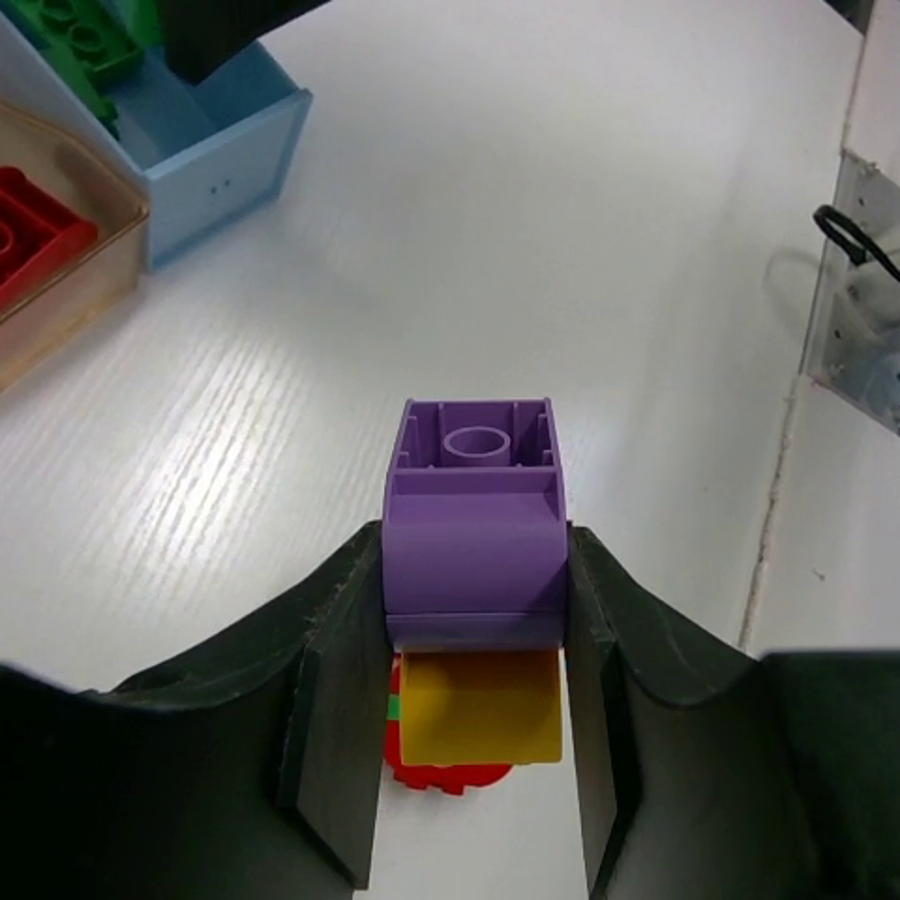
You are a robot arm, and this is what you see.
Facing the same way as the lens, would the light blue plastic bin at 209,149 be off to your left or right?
left
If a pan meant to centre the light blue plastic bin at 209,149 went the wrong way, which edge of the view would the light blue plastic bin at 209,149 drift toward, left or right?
left
